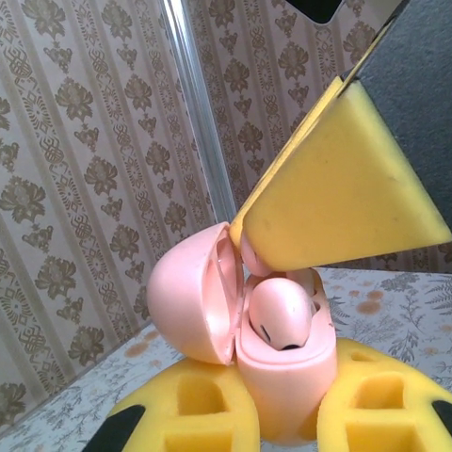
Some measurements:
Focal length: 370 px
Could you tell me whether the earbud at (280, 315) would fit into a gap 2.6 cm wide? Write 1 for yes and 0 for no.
1

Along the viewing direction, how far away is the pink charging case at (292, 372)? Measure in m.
0.063 m from the camera.

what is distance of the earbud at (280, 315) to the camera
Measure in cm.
The camera is 6.7 cm from the earbud at (280, 315).

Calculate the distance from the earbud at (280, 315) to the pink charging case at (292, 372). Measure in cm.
approx 1.0 cm

